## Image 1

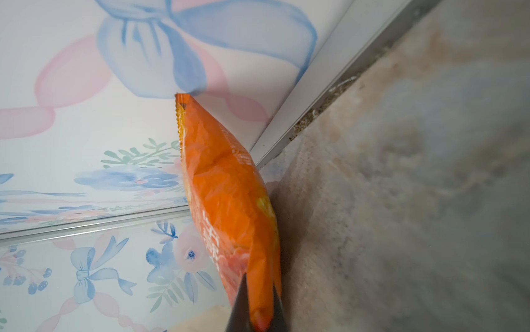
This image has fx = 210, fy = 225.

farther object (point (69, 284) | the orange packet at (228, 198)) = Point (69, 284).
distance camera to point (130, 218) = 65.5 centimeters.
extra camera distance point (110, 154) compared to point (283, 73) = 8.3 centimeters.
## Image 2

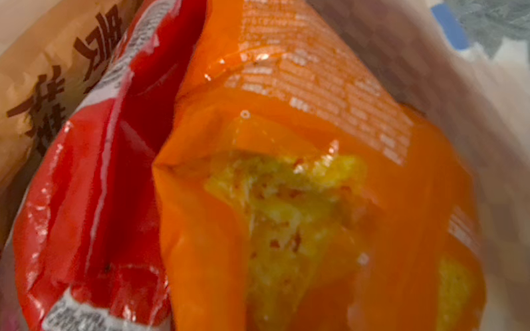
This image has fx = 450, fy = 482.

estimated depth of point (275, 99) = 9.7 centimeters.
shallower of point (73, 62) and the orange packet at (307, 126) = The orange packet at (307, 126).
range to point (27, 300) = 12.0 centimeters.
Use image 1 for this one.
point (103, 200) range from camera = 43.2 centimeters.
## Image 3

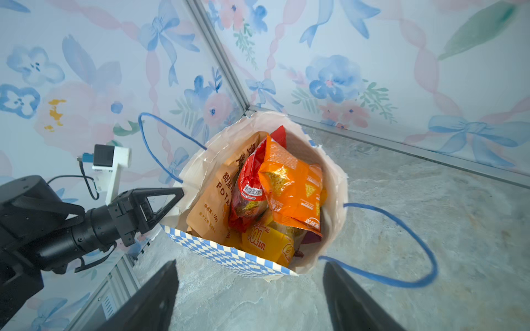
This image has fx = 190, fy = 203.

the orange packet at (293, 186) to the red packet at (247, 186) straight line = 8.4 centimeters.
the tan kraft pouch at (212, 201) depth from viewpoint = 31.8 centimeters.
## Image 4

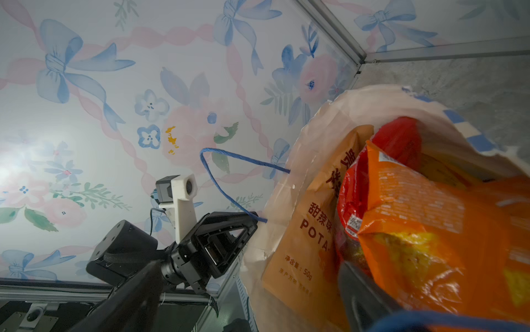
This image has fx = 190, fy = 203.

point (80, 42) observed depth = 37.7 centimeters.
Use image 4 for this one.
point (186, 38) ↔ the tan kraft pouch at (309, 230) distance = 47.3 centimeters.
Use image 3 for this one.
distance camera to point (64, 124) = 43.6 centimeters.
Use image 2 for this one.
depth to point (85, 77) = 15.4 centimeters.
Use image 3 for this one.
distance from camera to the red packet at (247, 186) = 33.1 centimeters.
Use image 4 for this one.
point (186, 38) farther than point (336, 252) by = 20.9 centimeters.
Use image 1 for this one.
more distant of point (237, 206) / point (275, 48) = Point (275, 48).
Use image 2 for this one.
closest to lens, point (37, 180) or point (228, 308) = Point (228, 308).
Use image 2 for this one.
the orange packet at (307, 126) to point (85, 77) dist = 9.6 centimeters.
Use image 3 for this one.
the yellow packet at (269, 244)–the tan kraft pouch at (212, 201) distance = 12.0 centimeters.
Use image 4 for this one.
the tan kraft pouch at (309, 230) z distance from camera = 22.1 centimeters.
